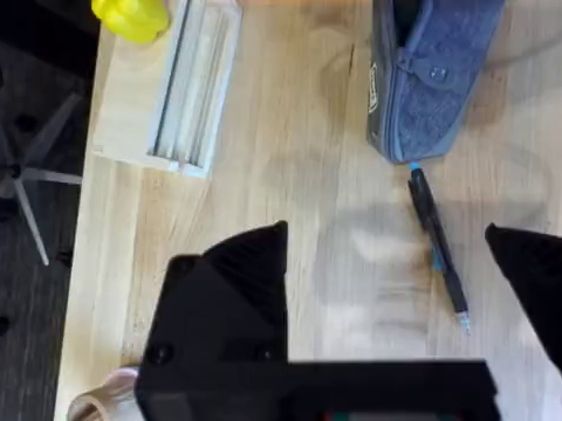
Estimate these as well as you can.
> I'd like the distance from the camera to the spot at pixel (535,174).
The depth of the spot at pixel (535,174) is 35.0 centimeters.
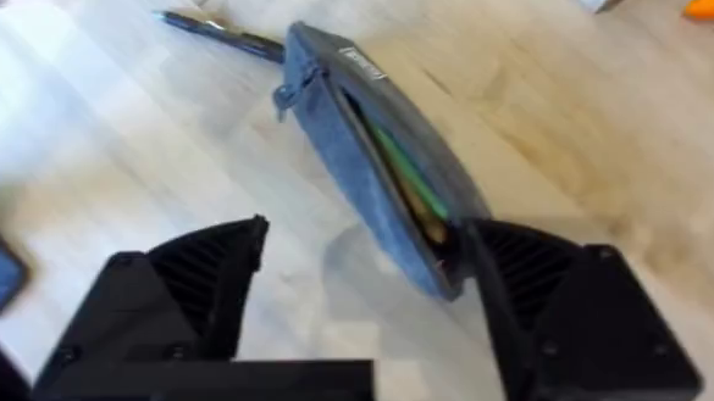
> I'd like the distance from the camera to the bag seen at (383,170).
The depth of the bag seen at (383,170) is 29.6 centimeters.
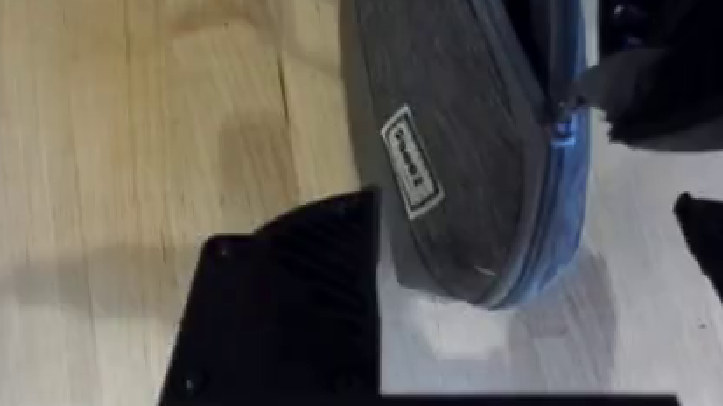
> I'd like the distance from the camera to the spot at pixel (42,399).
The depth of the spot at pixel (42,399) is 26.5 centimeters.
